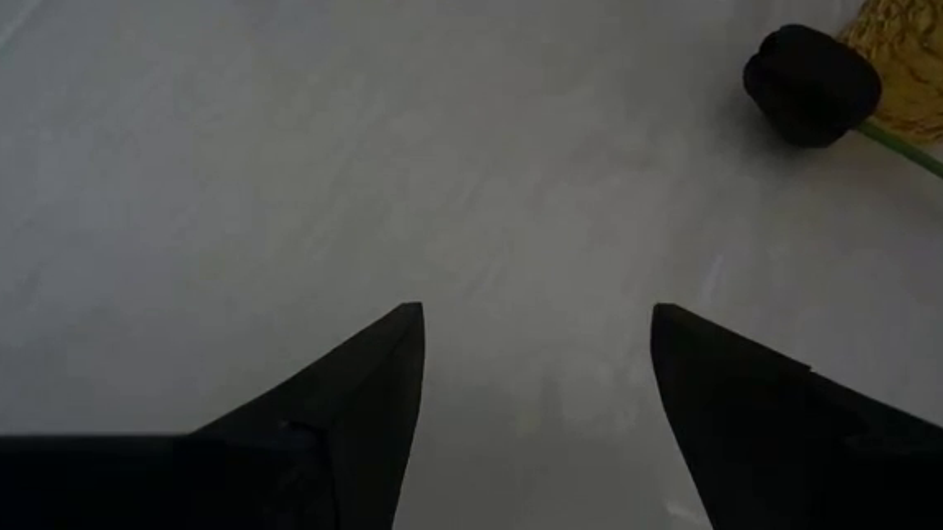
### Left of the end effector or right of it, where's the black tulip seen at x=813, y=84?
I'm going with right.

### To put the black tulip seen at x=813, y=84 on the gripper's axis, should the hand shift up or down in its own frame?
The gripper should go up.

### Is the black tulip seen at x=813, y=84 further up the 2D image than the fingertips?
Yes.

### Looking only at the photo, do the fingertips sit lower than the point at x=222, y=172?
Yes.

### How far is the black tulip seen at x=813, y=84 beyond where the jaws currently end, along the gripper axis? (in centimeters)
Looks like 9.1 centimeters.

